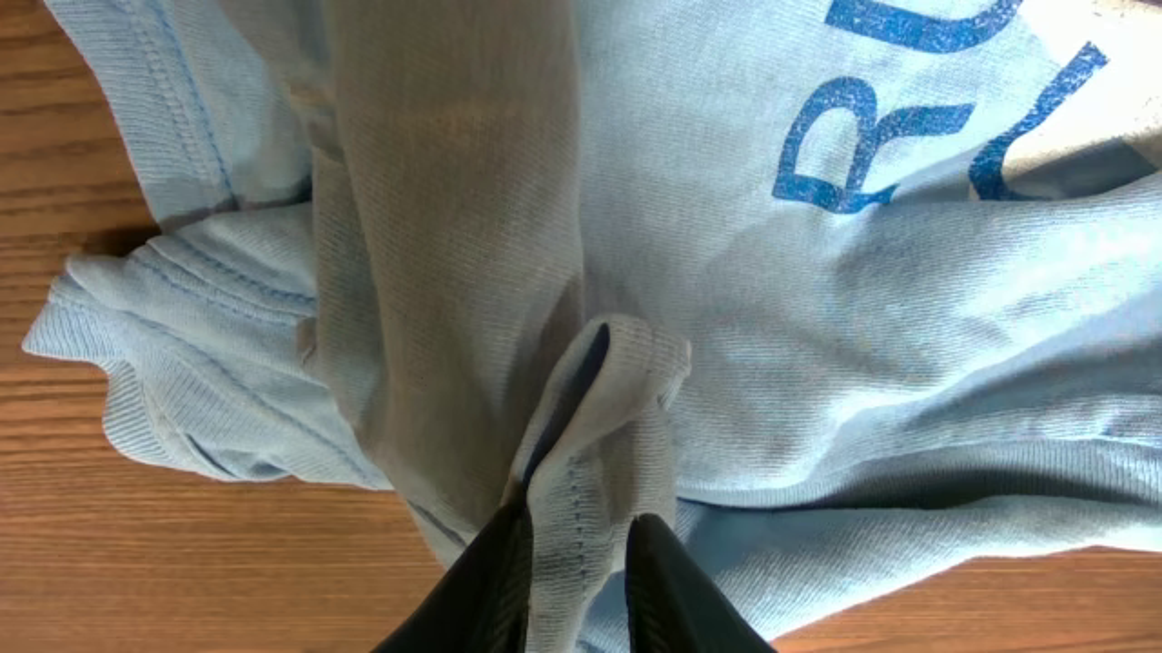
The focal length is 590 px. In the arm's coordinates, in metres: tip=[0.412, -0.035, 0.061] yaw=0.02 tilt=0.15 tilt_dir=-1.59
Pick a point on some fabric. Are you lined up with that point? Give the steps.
Fabric: at (801, 205)
Where the gripper would land: (578, 506)
Offset right in the image: about 0.049 m
Offset up in the image: about 0.030 m
Image right, in the arm's axes = (cos(yaw), sin(yaw)) = (cos(0.02), sin(0.02)) = (1.000, 0.020)
Image up, in the arm's axes = (-sin(yaw), cos(yaw)) = (-0.020, 1.000)
Move = offset right * image right + offset up * image up = 0.049 * (1.000, 0.020) + 0.030 * (-0.020, 1.000) = (0.048, 0.031) m
Target = tip + move = (0.412, -0.035) + (0.048, 0.031) = (0.460, -0.004) m
Distance to move = sqrt(0.048^2 + 0.031^2) = 0.057 m
Lined up (within 0.02 m)? 0.057 >= 0.02, so no
